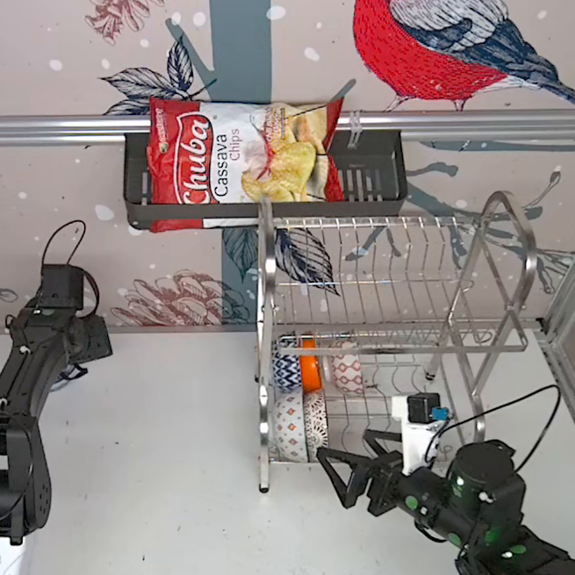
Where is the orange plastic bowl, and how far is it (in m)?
(312, 377), 1.013 m
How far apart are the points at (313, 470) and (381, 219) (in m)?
0.39
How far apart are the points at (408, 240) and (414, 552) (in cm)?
54.7
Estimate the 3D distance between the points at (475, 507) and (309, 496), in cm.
37.0
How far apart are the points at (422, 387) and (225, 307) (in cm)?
40.7
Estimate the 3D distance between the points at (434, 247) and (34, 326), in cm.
73.2
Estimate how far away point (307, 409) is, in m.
0.94
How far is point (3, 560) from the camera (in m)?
0.66
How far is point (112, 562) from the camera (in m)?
0.94
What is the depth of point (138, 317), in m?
1.28
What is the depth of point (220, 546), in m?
0.95
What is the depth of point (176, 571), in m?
0.92
